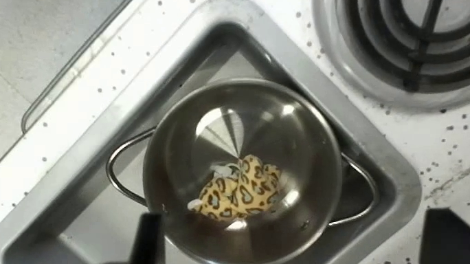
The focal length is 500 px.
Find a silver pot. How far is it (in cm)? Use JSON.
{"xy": [183, 138], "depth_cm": 33.2}
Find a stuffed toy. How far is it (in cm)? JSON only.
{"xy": [244, 193], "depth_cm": 33.9}
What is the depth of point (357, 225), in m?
0.33
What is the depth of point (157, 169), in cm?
33.4
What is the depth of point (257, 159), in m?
0.34
